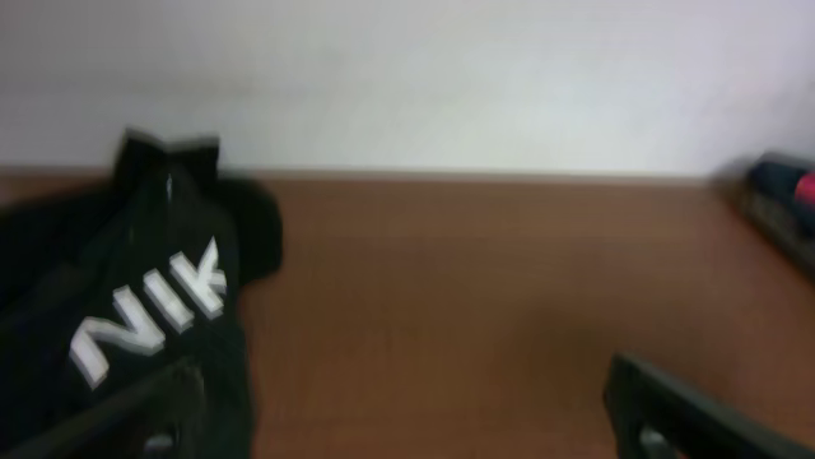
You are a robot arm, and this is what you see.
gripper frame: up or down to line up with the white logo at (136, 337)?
down
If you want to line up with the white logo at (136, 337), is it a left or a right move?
left
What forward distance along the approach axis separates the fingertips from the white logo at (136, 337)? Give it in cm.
22.2cm
